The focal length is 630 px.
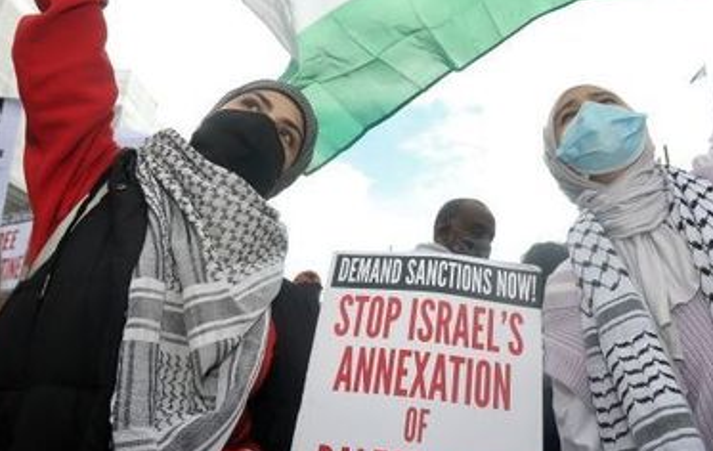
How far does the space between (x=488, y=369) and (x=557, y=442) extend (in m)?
0.67

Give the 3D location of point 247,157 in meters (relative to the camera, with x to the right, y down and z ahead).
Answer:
(-0.31, -0.20, 1.86)

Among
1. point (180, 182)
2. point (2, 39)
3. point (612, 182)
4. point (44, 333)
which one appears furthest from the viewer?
point (2, 39)

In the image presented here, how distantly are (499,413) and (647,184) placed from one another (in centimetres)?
89

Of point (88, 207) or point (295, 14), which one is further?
point (295, 14)

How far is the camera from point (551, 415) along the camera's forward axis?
6.79 feet

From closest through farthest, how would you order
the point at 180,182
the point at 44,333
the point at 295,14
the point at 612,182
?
1. the point at 44,333
2. the point at 180,182
3. the point at 612,182
4. the point at 295,14

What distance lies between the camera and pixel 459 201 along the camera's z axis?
10.9 ft

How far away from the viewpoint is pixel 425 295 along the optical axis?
1666mm

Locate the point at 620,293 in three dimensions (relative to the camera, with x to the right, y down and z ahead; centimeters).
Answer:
(72, 18, 166)

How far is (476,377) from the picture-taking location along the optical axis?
5.15ft

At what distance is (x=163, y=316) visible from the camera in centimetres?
148

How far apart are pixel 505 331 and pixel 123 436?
0.90 m

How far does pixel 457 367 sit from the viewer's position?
1586mm

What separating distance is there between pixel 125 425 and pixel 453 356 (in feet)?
2.49

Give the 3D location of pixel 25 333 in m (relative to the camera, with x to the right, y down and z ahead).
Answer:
(-0.69, 0.22, 1.42)

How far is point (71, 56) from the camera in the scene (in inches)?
61.9

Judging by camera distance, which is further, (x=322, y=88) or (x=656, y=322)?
(x=322, y=88)

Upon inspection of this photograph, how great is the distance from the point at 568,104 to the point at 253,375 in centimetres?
145

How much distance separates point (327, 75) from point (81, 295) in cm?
156

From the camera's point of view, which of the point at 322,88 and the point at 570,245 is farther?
the point at 322,88

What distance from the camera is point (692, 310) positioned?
1638 mm

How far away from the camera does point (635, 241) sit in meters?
1.83
